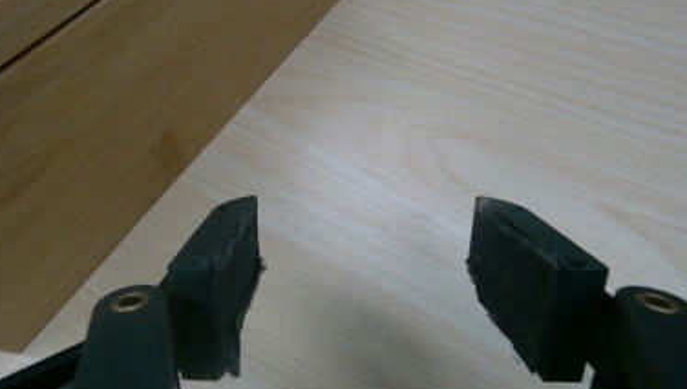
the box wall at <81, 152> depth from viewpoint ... 11.9 centimeters
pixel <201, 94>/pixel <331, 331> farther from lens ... pixel <201, 94>
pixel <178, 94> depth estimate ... 14.5 centimeters
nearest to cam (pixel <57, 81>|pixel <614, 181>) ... pixel <57, 81>
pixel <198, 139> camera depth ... 16.6 centimeters
